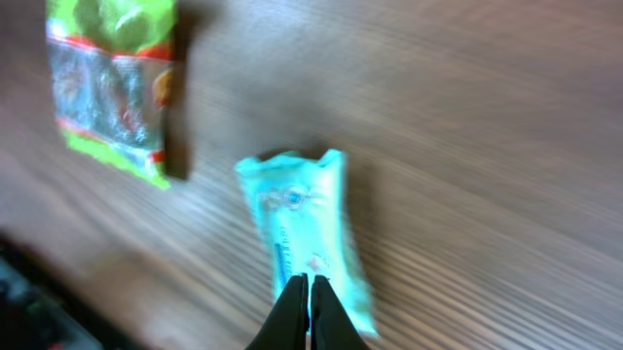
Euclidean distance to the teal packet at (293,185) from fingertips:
9.2 centimetres
